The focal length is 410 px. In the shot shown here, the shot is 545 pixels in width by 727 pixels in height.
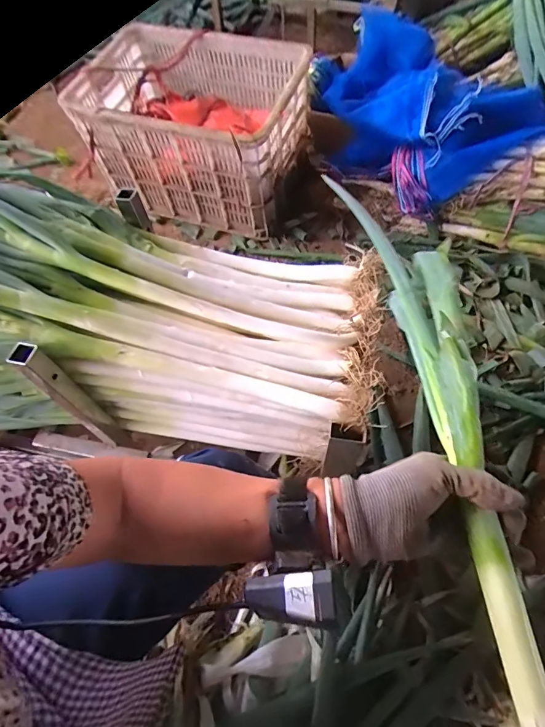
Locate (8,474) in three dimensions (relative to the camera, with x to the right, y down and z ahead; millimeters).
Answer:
(-158, 66, 245)

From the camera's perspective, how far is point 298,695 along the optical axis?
569 mm

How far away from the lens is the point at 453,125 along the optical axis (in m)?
0.901

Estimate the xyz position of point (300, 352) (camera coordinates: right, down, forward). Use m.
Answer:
(0.035, -0.013, 0.511)

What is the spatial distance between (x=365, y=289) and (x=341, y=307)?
0.129ft

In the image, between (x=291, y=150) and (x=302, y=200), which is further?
(x=302, y=200)

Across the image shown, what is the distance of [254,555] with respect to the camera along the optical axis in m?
0.307

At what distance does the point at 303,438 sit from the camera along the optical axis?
0.543m

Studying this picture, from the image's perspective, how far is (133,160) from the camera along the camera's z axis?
0.925m

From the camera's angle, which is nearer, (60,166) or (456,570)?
(456,570)

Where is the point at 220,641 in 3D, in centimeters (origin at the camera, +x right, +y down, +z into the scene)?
(-8.3, 44.5, 65.6)

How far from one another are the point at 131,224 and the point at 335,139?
78.6 cm

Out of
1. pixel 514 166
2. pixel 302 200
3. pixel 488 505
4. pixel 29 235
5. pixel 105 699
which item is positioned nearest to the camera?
pixel 488 505

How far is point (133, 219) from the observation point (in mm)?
593

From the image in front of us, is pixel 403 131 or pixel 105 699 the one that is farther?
pixel 403 131

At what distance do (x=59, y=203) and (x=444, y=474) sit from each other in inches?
23.12

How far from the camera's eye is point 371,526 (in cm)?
28.8

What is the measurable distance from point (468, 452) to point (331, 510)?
118mm

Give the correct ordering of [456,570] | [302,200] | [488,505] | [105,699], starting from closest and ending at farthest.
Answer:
[488,505] → [105,699] → [456,570] → [302,200]

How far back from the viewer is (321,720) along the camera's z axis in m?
0.551

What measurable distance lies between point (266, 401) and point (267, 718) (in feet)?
1.474

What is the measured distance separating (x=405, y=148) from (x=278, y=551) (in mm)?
956

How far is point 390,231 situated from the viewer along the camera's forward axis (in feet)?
3.305
